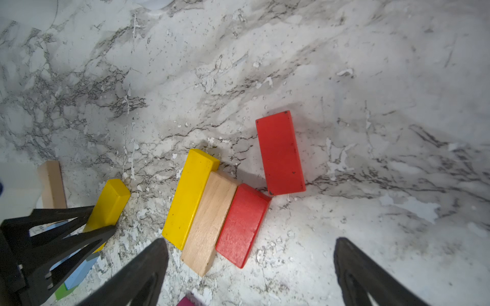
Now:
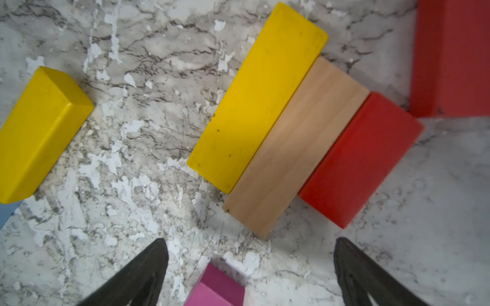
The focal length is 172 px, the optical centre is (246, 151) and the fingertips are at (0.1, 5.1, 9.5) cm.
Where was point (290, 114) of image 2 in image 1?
[203, 202]
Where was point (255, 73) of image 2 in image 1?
[185, 183]
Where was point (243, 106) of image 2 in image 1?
[182, 200]
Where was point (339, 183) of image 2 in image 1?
[232, 239]
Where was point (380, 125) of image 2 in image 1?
[245, 203]
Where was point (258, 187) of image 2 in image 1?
[194, 245]
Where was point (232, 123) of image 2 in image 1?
[178, 210]
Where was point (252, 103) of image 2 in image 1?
[185, 199]
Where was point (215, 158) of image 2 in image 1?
[173, 229]
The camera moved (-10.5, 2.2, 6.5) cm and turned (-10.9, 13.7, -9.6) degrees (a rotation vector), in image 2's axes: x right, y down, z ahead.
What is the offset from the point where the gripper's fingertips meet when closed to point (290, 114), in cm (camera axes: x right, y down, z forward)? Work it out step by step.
In image 1: (203, 202)
Lens distortion: small
Corrected for the turn = (203, 202) rotated by (10.9, -13.7, 9.6) degrees = (152, 159)
Shift in x = 152 - 290 = -138 px
Pixels from centre = 152 - 246 = -94 px
Depth = (focal length * move right - pixels from centre * move ahead) / shift = (172 * (-10.5) - (-94) * 6.5) / (-138) = (-1806 - (-611)) / (-138) = -1195 / (-138) = 8.7 cm
Right of the camera = (x - centre x) * depth / focal length = (290 - 246) * 8.7 / 172 = 2.2 cm
Down from the camera = (y - centre y) * depth / focal length = (114 - 151) * 8.7 / 172 = -1.9 cm
Offset = (right, down, depth) - fingertips = (2.2, -1.9, 8.7) - (0.1, 5.1, 9.5) = (2.1, -7.0, -0.8) cm
Is that point where the fingertips would close? no
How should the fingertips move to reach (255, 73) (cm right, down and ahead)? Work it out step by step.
In image 1: (185, 183)
Lens distortion: small
Corrected for the turn = (185, 183) rotated by (10.9, -13.7, 9.6) degrees = (132, 136)
Shift in x = 132 - 255 = -123 px
Pixels from centre = 132 - 246 = -114 px
Depth = (focal length * move right - pixels from centre * move ahead) / shift = (172 * (-10.5) - (-114) * 6.5) / (-123) = (-1806 - (-741)) / (-123) = -1065 / (-123) = 8.7 cm
Right of the camera ≈ 0.5 cm
Down from the camera ≈ -3.7 cm
Offset = (right, down, depth) - fingertips = (0.5, -3.7, 8.7) - (0.1, 5.1, 9.5) = (0.4, -8.8, -0.8) cm
Is that point where the fingertips would close? no
